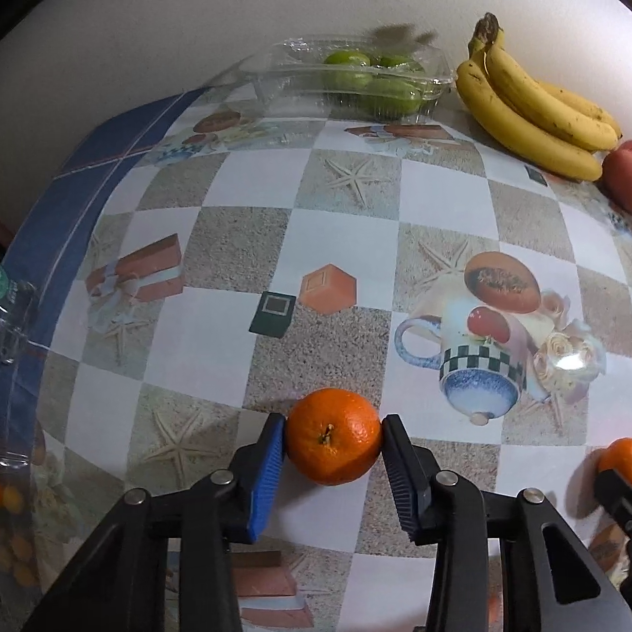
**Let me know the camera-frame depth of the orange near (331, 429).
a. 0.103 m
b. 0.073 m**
a

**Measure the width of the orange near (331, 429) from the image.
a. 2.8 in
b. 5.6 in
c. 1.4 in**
c

